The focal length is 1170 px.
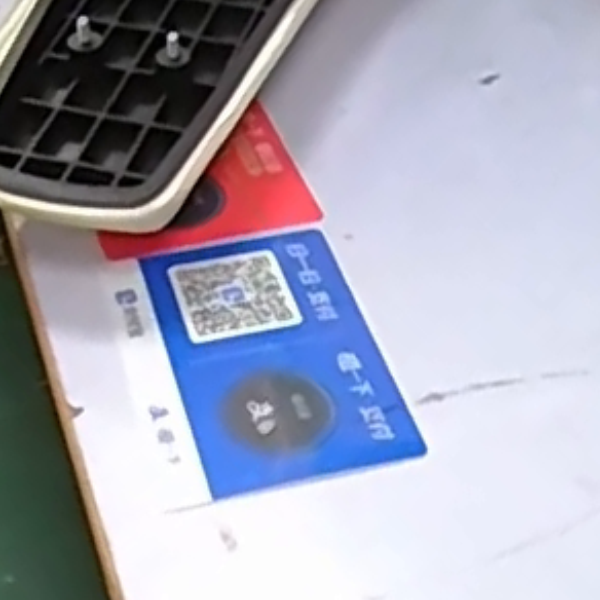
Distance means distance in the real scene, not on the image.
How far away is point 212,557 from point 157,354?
0.394ft

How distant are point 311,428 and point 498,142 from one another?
253 millimetres

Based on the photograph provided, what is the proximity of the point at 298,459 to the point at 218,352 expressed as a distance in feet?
0.25

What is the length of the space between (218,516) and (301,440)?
0.06m

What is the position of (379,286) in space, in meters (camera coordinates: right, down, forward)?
(0.040, -0.007, 0.595)

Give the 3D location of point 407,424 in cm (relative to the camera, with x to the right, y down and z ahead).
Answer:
(4.8, 5.6, 53.0)

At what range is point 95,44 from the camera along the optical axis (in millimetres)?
625

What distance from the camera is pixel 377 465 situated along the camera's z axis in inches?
20.16

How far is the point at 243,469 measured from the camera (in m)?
0.51

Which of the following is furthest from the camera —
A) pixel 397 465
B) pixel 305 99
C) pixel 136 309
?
pixel 305 99

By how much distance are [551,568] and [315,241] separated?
218mm

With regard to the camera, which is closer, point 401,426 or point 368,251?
point 401,426

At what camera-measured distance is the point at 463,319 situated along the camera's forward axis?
57.8 cm

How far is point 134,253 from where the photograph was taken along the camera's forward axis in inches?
23.61

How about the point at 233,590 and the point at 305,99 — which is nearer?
the point at 233,590

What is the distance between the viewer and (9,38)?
620 mm

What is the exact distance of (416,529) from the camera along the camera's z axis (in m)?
0.49

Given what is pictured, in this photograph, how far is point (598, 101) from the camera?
0.73 metres

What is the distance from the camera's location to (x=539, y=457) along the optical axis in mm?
516

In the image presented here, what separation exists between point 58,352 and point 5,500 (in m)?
0.94

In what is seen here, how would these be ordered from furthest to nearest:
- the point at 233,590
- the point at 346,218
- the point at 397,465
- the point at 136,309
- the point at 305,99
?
1. the point at 305,99
2. the point at 346,218
3. the point at 136,309
4. the point at 397,465
5. the point at 233,590

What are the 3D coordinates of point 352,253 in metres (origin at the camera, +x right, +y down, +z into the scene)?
(0.027, -0.024, 0.614)

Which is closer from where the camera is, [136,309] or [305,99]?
[136,309]
